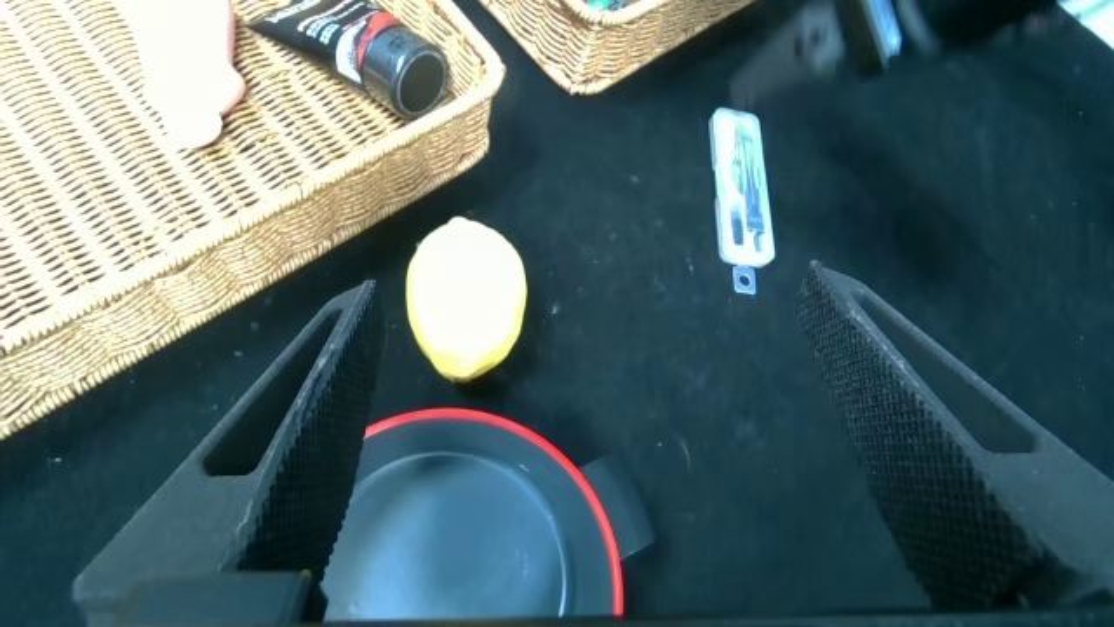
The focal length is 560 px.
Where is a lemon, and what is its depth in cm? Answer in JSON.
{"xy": [465, 300], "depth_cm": 28.2}
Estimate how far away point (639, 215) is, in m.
0.384
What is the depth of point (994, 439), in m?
0.078
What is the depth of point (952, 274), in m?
0.418
